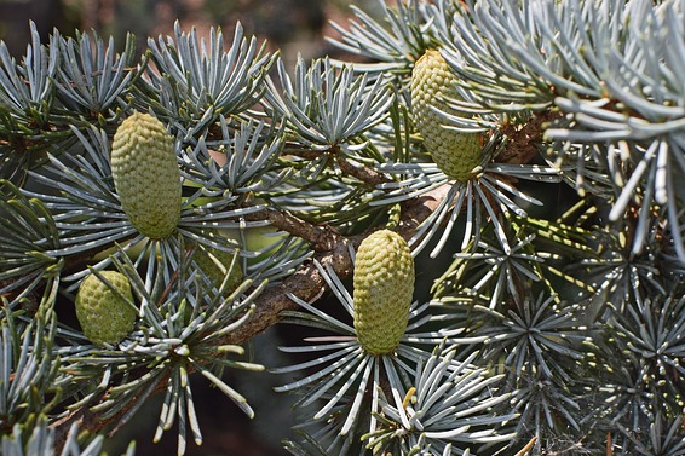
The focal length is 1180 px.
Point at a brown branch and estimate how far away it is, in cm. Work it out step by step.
Location: (292, 283)
Opposite edges: (56, 443), (448, 185)
Apparent span = sqrt((448 - 56)**2 + (443 - 185)**2) = 469 px
Actual span ~ 23.0 cm
Distance from the camera = focal length * actual span / apparent span = 1180 * 23.0 / 469 = 57.9 cm
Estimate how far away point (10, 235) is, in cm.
55.7
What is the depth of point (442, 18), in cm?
59.6
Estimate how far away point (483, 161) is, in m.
0.58
